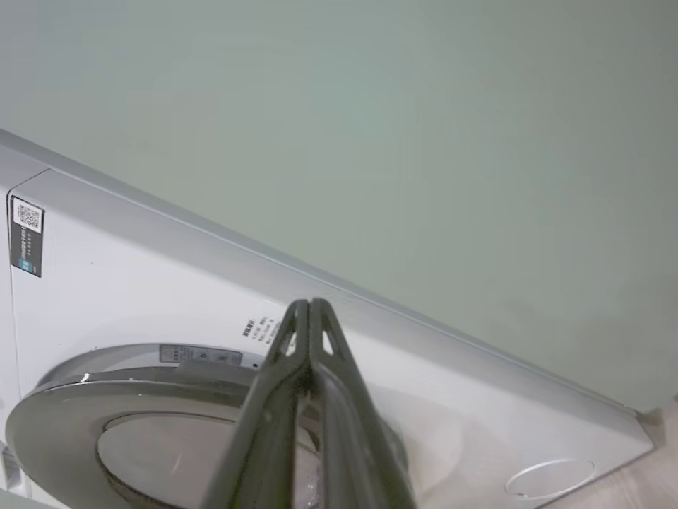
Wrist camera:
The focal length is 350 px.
### For this image, is the surface at (449, 176) less than 15 centimeters away from the camera?
A. Yes
B. No
B

### For this image, is the surface at (661, 153) less than 17 centimeters away from the camera?
A. No
B. Yes
A

### For this image, is the surface at (299, 139) less than 12 centimeters away from the camera?
A. Yes
B. No
B

### For this image, is the surface at (193, 106) less than 10 centimeters away from the camera?
A. No
B. Yes
A

### For this image, is the surface at (102, 27) less than 30 centimeters away from the camera?
A. No
B. Yes
B

